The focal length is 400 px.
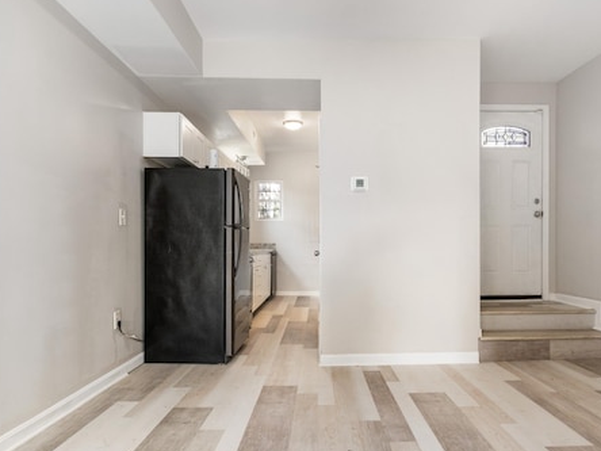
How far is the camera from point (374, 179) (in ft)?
10.4

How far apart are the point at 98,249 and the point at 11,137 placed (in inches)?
35.4

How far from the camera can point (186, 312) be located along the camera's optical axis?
127 inches

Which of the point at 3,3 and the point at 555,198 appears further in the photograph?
the point at 555,198

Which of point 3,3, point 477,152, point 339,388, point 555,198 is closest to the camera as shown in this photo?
point 3,3

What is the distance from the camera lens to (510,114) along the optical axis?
4.10 meters

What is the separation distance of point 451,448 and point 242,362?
1.90m

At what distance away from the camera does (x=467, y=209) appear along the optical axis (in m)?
3.13

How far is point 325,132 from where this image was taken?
3.18 m

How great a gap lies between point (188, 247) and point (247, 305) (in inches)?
36.9

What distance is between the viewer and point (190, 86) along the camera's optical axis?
3421 millimetres

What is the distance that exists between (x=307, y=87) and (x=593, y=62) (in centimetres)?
253

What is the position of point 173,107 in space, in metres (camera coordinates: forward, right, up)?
(3.95, -1.18, 1.10)

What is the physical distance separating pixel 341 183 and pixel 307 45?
1.11 meters

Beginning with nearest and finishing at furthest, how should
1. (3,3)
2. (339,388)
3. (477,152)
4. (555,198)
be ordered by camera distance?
(3,3)
(339,388)
(477,152)
(555,198)

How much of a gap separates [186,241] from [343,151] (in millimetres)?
1446

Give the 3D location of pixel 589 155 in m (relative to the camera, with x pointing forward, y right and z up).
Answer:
(3.48, 2.60, 0.63)

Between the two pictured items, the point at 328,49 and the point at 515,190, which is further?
the point at 515,190

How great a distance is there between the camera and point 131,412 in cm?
223

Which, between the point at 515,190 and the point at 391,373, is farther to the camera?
the point at 515,190

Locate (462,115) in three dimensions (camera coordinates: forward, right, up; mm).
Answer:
(3167, 1292, 865)

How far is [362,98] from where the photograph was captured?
3205mm

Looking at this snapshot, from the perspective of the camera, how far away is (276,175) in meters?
7.49
